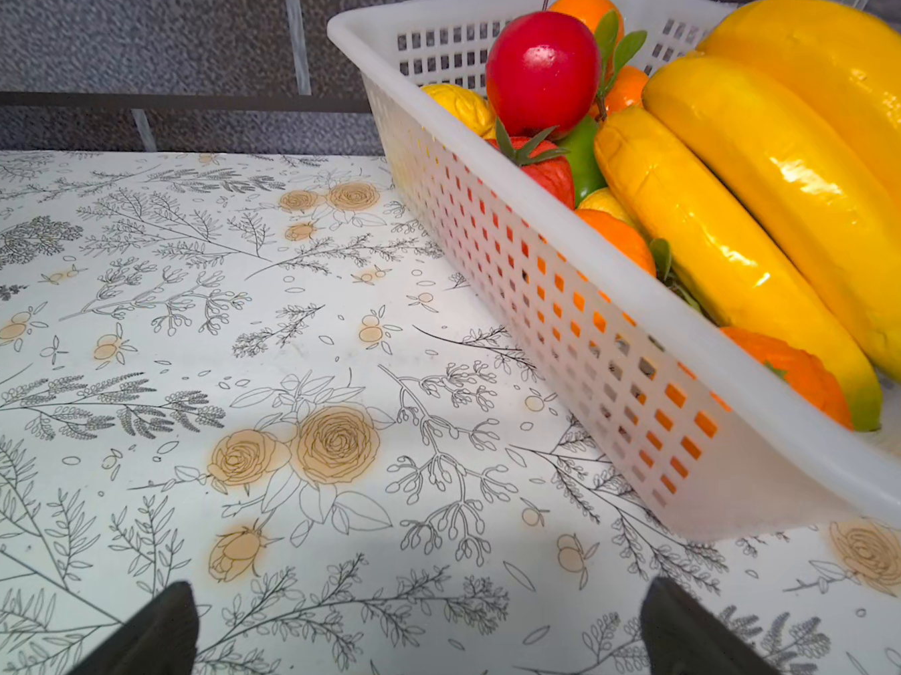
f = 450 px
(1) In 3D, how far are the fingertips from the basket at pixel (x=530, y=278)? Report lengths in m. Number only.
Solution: 0.124
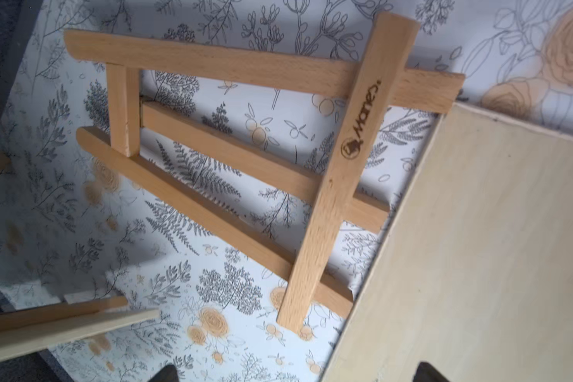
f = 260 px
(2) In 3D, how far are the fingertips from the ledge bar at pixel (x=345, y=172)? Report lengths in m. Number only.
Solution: 0.105
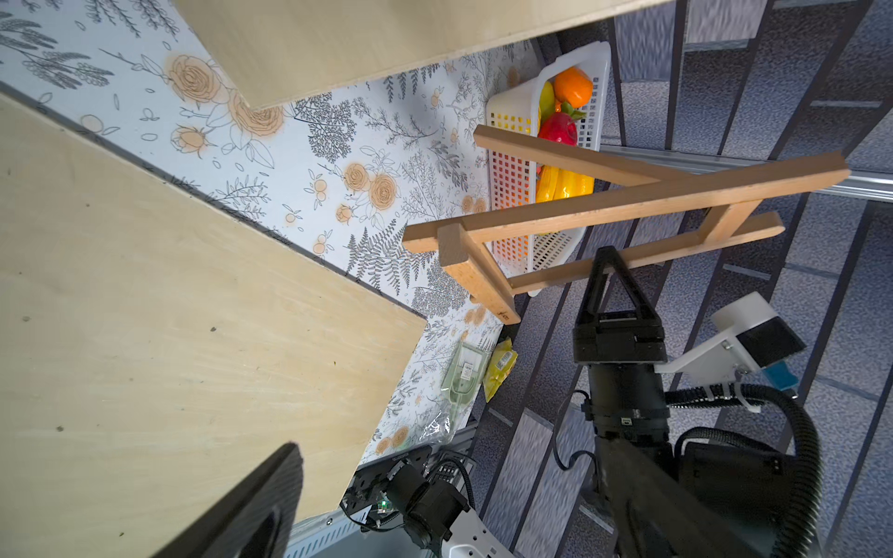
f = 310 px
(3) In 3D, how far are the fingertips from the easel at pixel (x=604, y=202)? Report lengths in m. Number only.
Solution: 0.162
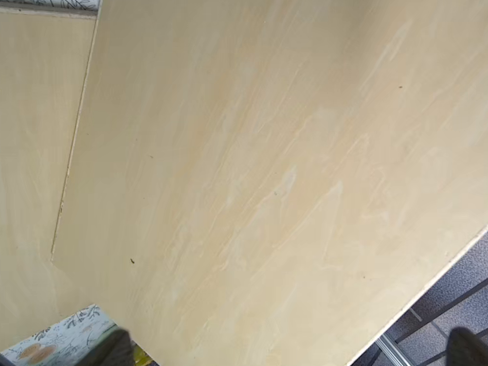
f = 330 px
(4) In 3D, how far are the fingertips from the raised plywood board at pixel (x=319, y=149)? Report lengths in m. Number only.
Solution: 0.122
